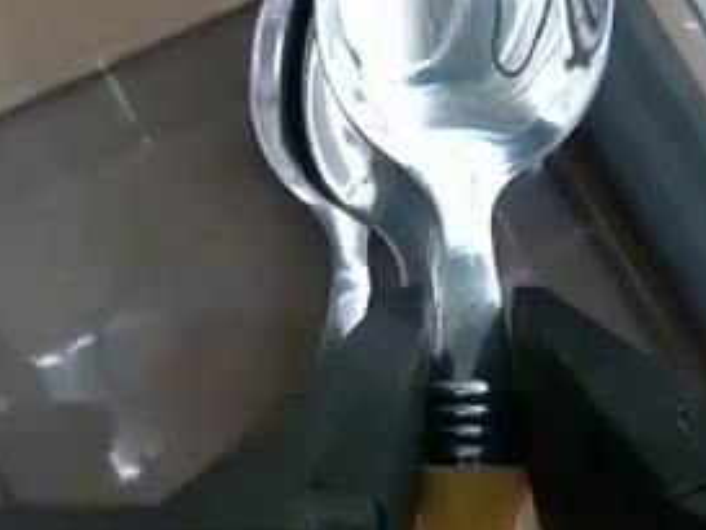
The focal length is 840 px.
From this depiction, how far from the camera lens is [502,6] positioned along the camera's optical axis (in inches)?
4.25

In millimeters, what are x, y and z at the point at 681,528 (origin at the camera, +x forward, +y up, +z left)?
(61, -19, -24)

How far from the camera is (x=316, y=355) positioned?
16.1 cm

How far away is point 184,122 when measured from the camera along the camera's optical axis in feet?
0.538

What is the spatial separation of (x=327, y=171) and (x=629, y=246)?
75 millimetres

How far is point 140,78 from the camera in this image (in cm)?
16.4

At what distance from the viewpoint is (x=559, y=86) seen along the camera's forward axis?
0.113m

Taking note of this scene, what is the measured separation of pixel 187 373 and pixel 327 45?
73 mm

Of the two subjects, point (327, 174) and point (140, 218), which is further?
point (140, 218)

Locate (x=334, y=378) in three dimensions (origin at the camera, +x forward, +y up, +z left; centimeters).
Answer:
(7.8, -1.0, 0.1)

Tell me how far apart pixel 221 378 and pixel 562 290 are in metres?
0.069

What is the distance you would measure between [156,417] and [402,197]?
6.8cm

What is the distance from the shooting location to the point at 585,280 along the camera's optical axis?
6.66 inches

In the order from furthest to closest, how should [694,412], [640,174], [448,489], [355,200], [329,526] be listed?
1. [640,174]
2. [355,200]
3. [448,489]
4. [694,412]
5. [329,526]

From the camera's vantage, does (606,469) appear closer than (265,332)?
Yes

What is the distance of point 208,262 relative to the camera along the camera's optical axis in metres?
0.161

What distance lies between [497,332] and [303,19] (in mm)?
58

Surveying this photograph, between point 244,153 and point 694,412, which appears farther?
point 244,153

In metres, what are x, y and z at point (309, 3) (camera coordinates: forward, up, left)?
(0.128, 0.041, 0.007)

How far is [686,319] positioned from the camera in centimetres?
16.3

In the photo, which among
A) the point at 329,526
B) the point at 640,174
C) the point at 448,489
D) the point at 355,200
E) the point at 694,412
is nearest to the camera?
the point at 329,526

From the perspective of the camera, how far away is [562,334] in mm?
90

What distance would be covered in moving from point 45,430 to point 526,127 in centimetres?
9.9
